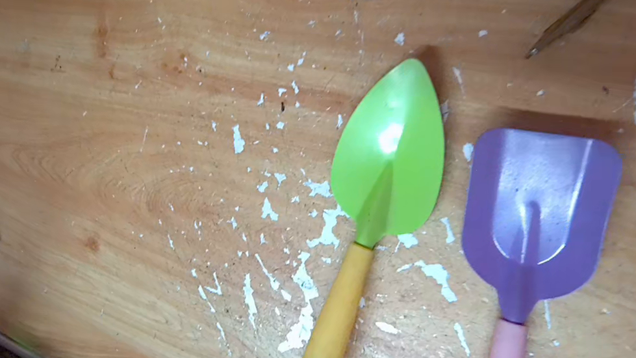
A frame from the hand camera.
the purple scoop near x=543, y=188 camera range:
9 inches.
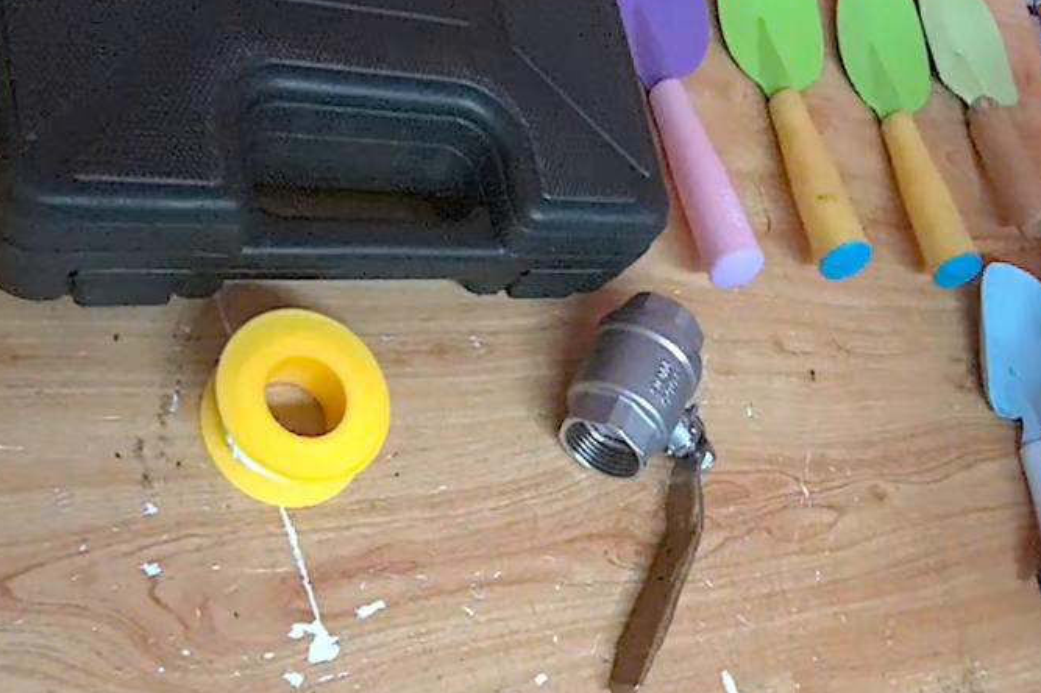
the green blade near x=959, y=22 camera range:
26 inches.
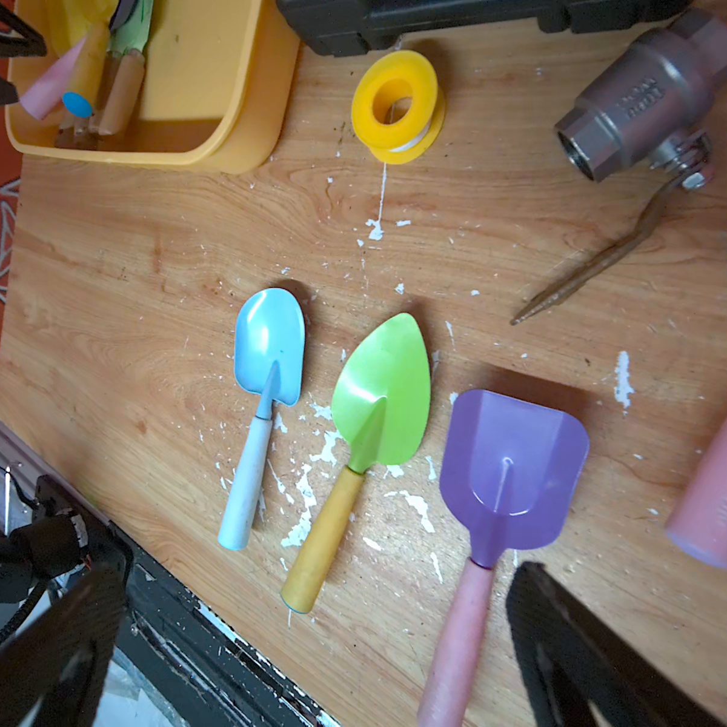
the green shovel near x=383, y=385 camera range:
11 inches.
